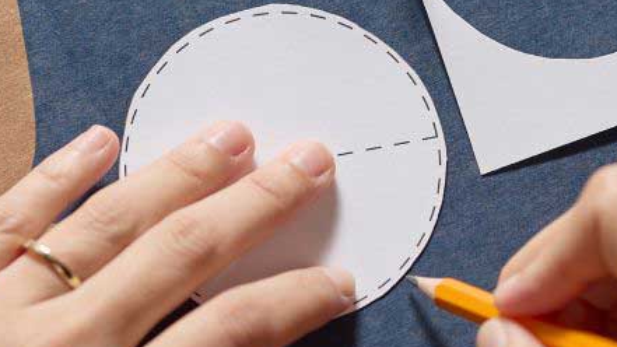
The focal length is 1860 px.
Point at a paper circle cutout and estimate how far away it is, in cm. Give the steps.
Pixel: (301, 105)
Edges: (179, 41), (434, 225)
Size in the image = √((434 - 179)² + (225 - 41)²) = 314 px
Physical size ≈ 9.2 cm
Depth = focal length × physical size / size in the image = 1860 × 9.2 / 314 = 54.5 cm
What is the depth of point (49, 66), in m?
0.552
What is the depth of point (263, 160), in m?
0.546
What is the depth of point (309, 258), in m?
0.541
